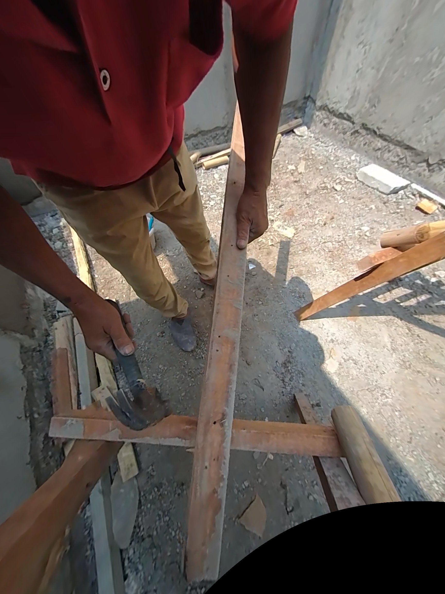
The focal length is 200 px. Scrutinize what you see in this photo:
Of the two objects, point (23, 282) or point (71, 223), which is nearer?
point (71, 223)

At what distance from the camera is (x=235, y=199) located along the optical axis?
0.476 m

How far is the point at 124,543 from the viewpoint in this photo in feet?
2.301

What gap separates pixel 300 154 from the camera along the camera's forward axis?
1960 millimetres

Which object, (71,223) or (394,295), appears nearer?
(71,223)

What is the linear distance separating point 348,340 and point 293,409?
44.2 centimetres

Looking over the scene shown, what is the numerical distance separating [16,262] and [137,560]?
1.095 metres

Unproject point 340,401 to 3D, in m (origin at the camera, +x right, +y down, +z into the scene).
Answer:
(0.517, 0.458, 0.891)

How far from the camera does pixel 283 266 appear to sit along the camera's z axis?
128.9cm

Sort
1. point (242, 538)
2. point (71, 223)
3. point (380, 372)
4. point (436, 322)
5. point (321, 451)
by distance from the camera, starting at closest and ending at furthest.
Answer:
point (321, 451) < point (71, 223) < point (242, 538) < point (380, 372) < point (436, 322)

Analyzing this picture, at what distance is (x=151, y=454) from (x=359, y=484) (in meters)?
0.825

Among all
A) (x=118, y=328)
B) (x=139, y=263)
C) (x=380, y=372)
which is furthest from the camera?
(x=380, y=372)

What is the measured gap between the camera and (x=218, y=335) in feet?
1.332

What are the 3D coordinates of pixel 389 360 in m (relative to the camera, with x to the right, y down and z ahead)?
(0.793, 0.301, 0.969)

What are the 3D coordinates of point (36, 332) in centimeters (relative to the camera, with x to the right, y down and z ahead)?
(-97.6, 18.4, 106.8)

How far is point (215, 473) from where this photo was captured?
36.6cm

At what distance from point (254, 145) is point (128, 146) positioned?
0.786 ft

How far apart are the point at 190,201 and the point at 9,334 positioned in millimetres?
985

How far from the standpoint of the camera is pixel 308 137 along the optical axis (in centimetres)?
217.7

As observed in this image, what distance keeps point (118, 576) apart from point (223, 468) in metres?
0.831

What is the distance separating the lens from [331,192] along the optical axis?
1.672 metres

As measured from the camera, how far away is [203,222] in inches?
30.43

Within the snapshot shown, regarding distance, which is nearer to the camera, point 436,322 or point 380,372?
point 380,372
